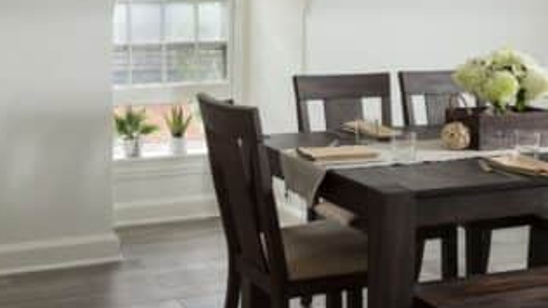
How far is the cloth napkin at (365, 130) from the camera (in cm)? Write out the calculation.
Opposite edges: (341, 125), (397, 135)
Real span: about 22.0 cm
Span in the image = sqrt((397 - 341)^2 + (135 - 125)^2) = 57 px
Focal length: about 860 px
Distance = focal length * real span / span in the image = 860 * 22.0 / 57 = 331.9 cm
